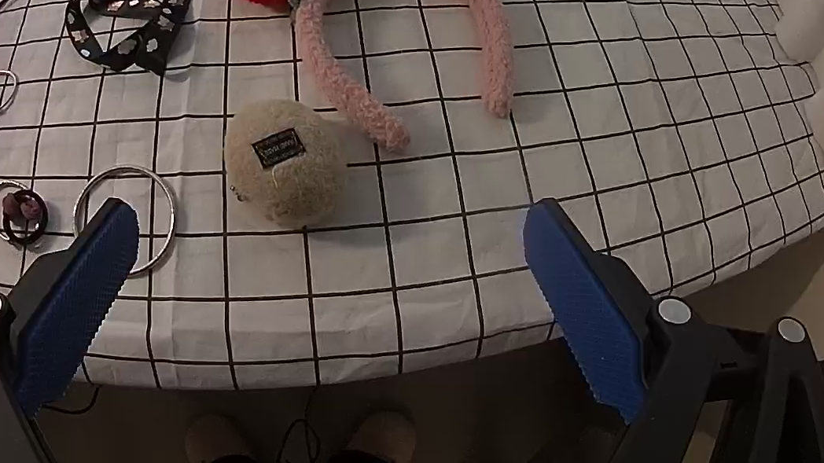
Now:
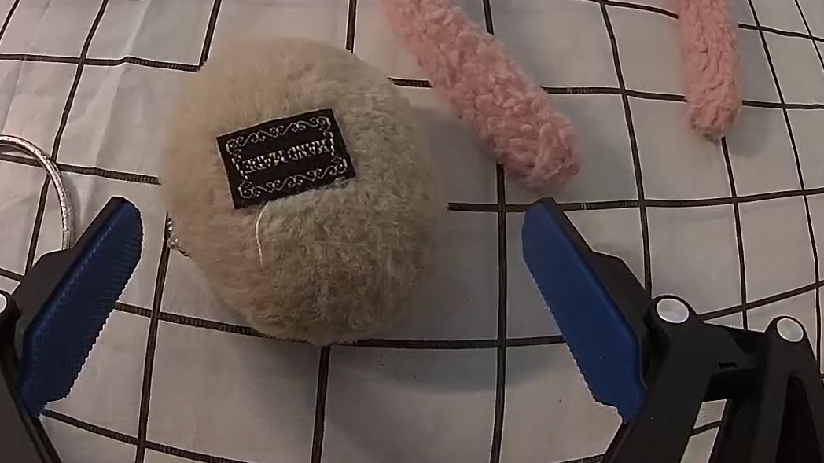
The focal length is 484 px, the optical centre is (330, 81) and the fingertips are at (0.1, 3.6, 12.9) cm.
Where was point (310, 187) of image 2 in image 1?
[290, 157]
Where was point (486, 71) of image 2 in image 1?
[359, 102]
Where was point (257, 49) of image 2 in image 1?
[258, 106]
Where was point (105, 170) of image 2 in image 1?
[187, 172]
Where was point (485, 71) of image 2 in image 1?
[358, 102]
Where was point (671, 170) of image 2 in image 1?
[475, 136]
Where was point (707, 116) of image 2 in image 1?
[490, 106]
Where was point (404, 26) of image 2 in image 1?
[320, 84]
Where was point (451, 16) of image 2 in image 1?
[341, 79]
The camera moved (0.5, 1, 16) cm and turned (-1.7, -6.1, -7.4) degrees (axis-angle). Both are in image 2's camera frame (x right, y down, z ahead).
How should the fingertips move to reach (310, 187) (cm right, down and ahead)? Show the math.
Same point in image 1: (290, 157)
Lens distortion: small
Without the rotation = (290, 157) rotated by (1.7, 6.1, 7.4) degrees = (333, 140)
Shift in y = 140 − 187 = -47 px
Pixels from centre = 140 − 81 = 59 px
Depth = (focal length × move down − pixels from centre × move ahead) / shift = (484 × 1 − 59 × 16) / (-47) = (484 − 944) / (-47) = -460 / (-47) = 9.8 cm
Right of the camera = (x − centre x) × depth / focal length = (310 − 330) × 9.8 / 484 = -0.4 cm
Down from the camera = (y − centre y) × depth / focal length = (187 − 81) × 9.8 / 484 = 2.1 cm
From the fingertips = (right, down, depth) − fingertips = (-0.4, 2.1, 9.8) − (0.1, 3.6, 12.9) = (-0.5, -1.5, -3.1) cm
Between the fingers? no
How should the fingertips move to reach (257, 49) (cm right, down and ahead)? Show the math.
Same point in image 1: (258, 106)
Lens distortion: small
Without the rotation = (258, 106) rotated by (1.7, 6.1, 7.4) degrees = (308, 85)
Shift in x = 308 − 257 = 51 px
Pixels from centre = 308 − 330 = -22 px
Depth = (focal length × move right − pixels from centre × move ahead) / shift = (484 × 0.5 − (-22) × 16) / 51 = (242 − (-352)) / 51 = 594 / 51 = 11.6 cm
Right of the camera = (x − centre x) × depth / focal length = (257 − 330) × 11.6 / 484 = -1.7 cm
Down from the camera = (y − centre y) × depth / focal length = (49 − 81) × 11.6 / 484 = -0.8 cm
From the fingertips = (right, down, depth) − fingertips = (-1.7, -0.8, 11.6) − (0.1, 3.6, 12.9) = (-1.8, -4.4, -1.3) cm
Between the fingers? no
